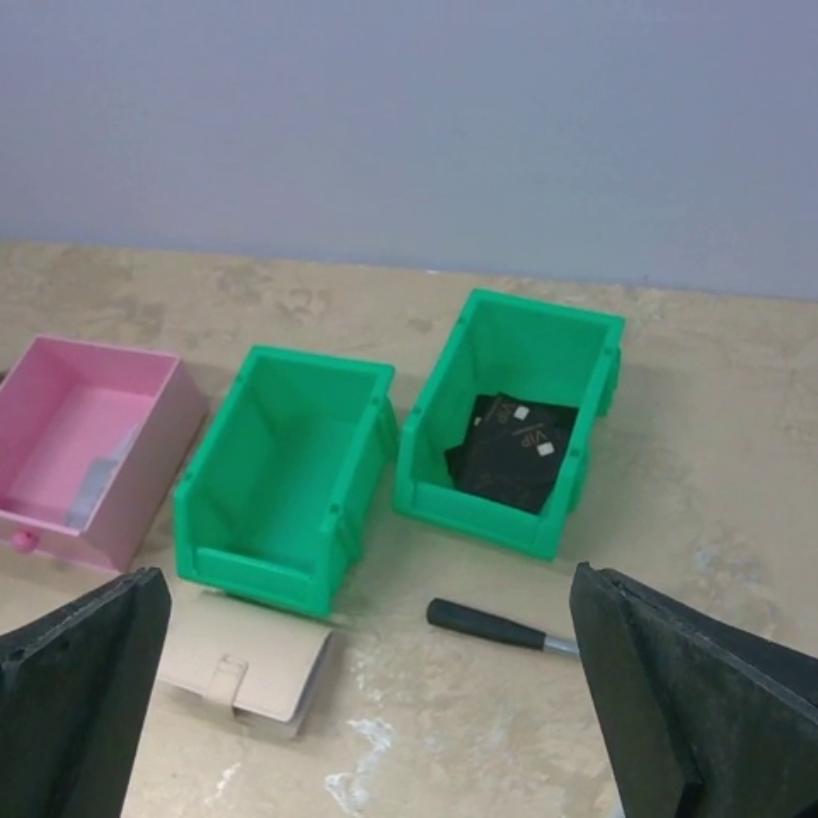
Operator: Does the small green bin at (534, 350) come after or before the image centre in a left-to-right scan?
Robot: After
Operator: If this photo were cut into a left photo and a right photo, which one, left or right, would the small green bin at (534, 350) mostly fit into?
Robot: Right
